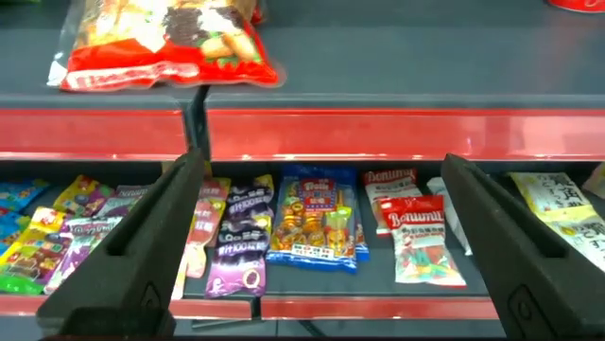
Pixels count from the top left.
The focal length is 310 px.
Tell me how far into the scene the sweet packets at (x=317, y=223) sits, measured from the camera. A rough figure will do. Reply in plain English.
The sweet packets at (x=317, y=223) sits 59 centimetres from the camera.

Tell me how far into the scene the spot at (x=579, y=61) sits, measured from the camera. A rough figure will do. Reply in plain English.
The spot at (x=579, y=61) sits 28 centimetres from the camera.

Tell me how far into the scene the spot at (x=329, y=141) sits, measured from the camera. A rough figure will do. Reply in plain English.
The spot at (x=329, y=141) sits 24 centimetres from the camera.

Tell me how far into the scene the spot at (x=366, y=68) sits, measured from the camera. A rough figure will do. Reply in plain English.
The spot at (x=366, y=68) sits 27 centimetres from the camera.

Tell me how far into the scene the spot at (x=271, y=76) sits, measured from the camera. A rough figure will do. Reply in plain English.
The spot at (x=271, y=76) sits 25 centimetres from the camera.

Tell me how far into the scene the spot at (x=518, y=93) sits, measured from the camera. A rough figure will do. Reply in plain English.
The spot at (x=518, y=93) sits 24 centimetres from the camera.

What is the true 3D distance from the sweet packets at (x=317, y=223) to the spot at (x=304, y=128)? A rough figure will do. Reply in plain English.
As the crow flies, the sweet packets at (x=317, y=223) to the spot at (x=304, y=128) is 38 centimetres.

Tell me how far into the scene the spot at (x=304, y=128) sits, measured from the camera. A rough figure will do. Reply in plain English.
From the lens, the spot at (x=304, y=128) is about 24 centimetres away.

